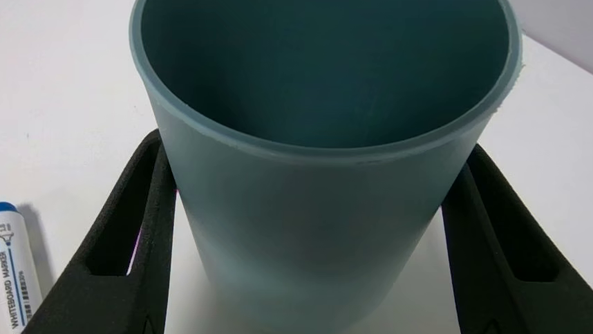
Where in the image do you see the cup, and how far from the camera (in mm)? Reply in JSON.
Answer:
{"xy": [322, 134], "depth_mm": 154}

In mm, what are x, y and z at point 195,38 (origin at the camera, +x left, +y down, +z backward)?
(26, -32, -110)

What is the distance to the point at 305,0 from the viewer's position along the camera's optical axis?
4.73 inches

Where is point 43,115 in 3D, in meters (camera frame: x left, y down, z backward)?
(0.132, -0.027, -0.224)

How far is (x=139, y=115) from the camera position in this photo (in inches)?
8.85

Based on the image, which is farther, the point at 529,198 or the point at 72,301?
the point at 529,198

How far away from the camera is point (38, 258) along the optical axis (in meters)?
0.17

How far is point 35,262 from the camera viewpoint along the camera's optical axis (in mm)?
174

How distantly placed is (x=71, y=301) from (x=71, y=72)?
8.24 inches

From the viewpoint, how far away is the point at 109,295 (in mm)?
74

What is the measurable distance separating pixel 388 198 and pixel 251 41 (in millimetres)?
69

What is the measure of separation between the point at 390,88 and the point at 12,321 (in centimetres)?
14.7

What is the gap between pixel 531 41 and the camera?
268mm

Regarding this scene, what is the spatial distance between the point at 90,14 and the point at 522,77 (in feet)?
0.86

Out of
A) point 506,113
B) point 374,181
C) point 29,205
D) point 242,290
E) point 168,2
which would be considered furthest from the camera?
point 506,113

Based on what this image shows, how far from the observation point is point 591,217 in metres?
0.19

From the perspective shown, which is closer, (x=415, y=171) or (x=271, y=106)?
(x=415, y=171)

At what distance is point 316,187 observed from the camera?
7.1 cm
